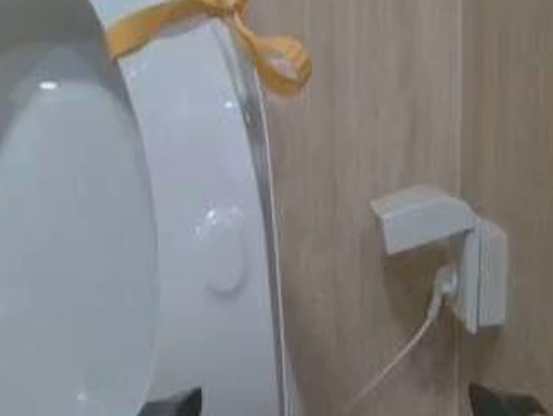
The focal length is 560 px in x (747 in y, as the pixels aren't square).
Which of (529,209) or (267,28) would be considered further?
(267,28)

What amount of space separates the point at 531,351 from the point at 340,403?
0.857ft

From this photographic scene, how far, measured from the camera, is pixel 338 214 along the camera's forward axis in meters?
0.754

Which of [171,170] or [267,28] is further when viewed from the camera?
[267,28]

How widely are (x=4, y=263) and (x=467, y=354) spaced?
0.578 m

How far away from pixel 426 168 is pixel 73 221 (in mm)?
471

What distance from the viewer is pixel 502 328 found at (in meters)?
0.681

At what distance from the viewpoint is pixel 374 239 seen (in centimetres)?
75.6

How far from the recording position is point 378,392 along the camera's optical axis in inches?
29.71

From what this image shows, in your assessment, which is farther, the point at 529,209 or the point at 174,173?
the point at 529,209

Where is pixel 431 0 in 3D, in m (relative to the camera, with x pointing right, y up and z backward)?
(0.214, 0.213, -0.759)

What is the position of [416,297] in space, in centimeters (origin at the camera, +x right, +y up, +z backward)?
(19.2, -9.3, -75.2)

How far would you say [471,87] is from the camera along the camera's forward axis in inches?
29.74

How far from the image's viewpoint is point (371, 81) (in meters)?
0.756

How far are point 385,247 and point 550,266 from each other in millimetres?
195

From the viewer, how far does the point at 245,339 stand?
401mm

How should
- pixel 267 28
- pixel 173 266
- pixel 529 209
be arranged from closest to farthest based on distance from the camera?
pixel 173 266, pixel 529 209, pixel 267 28

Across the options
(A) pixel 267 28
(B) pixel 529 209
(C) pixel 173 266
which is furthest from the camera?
(A) pixel 267 28

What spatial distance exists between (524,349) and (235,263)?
40.3 centimetres

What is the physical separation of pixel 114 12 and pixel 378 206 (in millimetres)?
414

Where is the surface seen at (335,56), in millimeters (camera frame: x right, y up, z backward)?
(80, 153, -755)

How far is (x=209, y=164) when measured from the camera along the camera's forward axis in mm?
412

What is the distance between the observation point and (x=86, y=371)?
47.6cm
